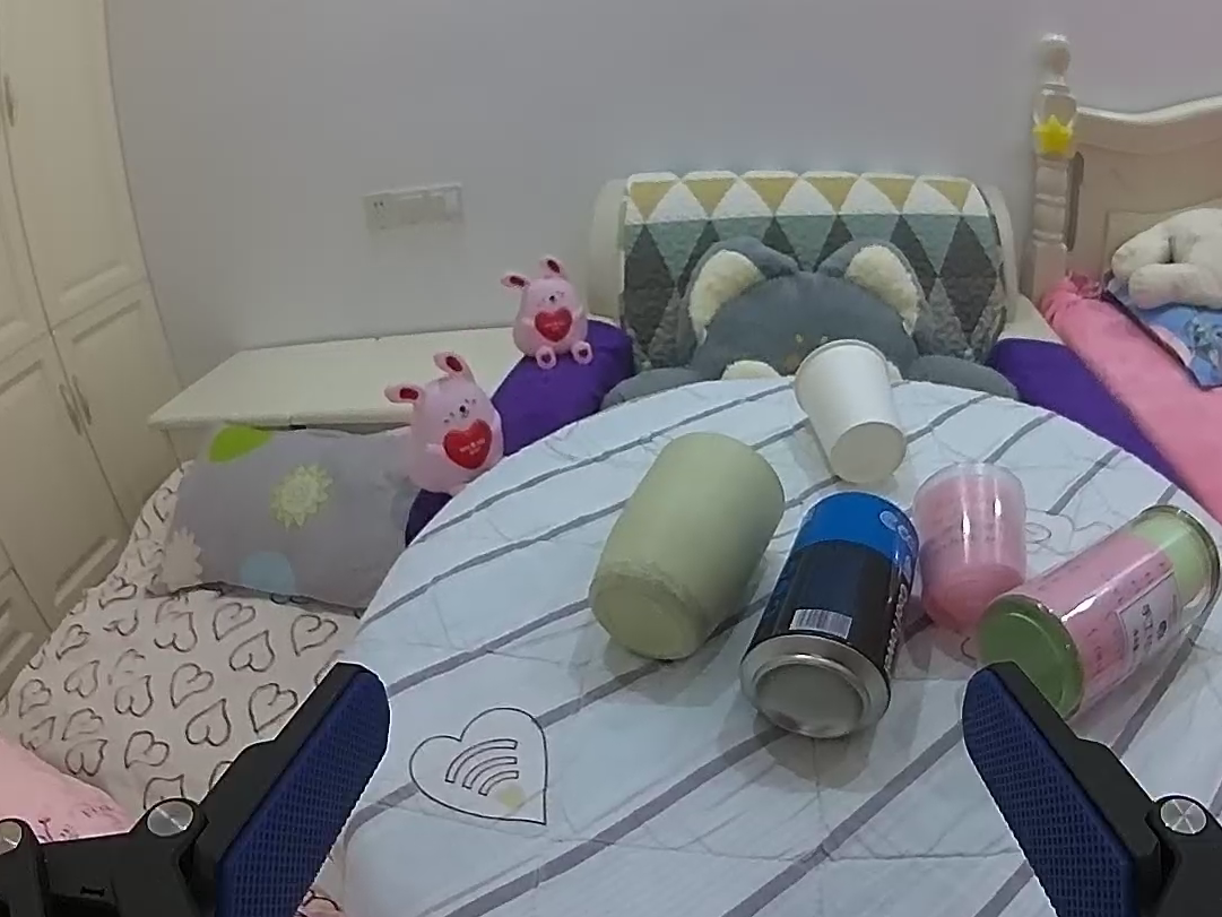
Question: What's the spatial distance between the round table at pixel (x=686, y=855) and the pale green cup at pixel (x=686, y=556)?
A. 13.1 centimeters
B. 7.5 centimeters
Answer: A

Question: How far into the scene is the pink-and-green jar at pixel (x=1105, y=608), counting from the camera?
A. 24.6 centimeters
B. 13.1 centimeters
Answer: A

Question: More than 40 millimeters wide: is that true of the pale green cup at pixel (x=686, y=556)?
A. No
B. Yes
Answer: B

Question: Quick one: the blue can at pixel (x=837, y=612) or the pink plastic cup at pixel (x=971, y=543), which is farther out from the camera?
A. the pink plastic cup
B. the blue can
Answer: A

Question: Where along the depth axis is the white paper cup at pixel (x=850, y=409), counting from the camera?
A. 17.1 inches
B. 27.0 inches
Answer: A

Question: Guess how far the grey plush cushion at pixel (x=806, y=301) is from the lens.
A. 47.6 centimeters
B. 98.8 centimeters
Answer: B

